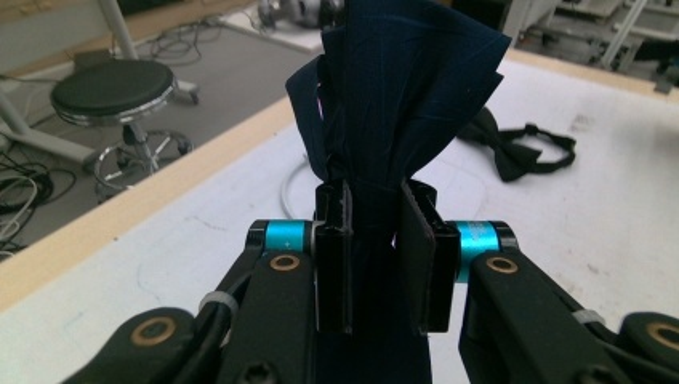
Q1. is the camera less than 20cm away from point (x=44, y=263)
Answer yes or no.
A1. No.

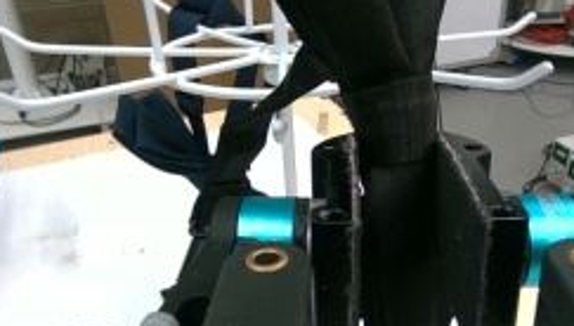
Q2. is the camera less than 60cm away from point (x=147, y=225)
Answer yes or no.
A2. Yes.

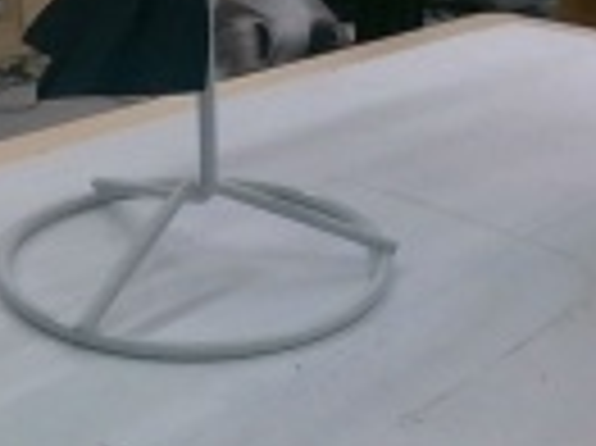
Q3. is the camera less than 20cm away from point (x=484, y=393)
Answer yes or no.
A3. No.

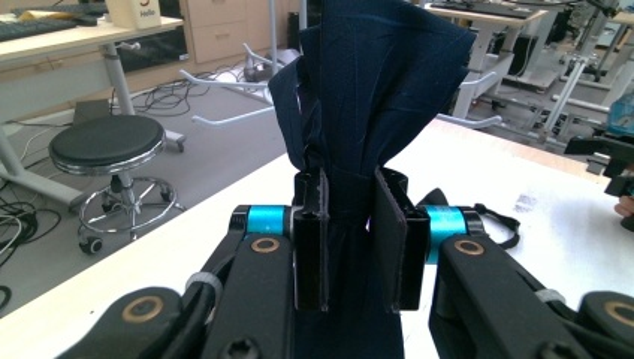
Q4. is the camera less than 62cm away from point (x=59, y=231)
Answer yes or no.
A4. No.

